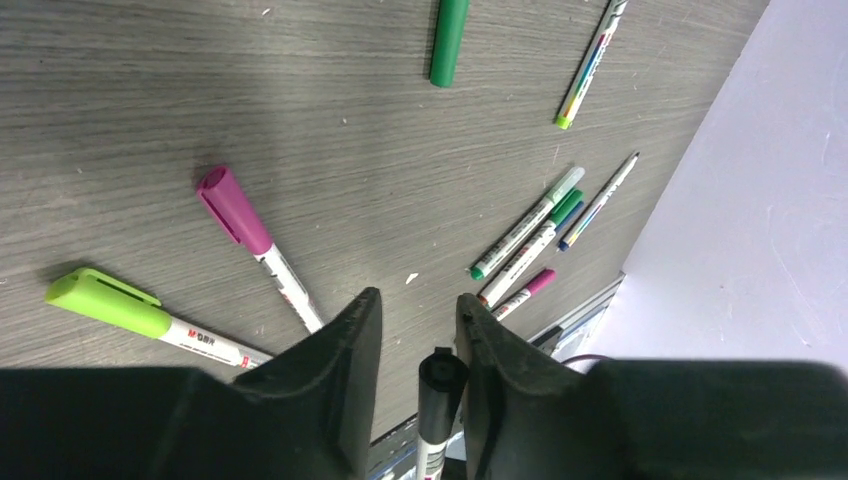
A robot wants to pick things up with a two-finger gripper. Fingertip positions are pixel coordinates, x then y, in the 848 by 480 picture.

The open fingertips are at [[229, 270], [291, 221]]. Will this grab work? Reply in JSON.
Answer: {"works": true}

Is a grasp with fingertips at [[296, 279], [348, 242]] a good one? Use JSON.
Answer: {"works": false, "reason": "finger_hits_object"}

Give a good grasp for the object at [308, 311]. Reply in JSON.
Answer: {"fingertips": [[237, 279], [298, 236]]}

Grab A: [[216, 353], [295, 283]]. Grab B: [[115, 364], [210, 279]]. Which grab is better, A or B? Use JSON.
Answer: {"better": "B", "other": "blocked"}

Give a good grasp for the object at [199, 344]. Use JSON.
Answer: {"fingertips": [[150, 355], [207, 299]]}

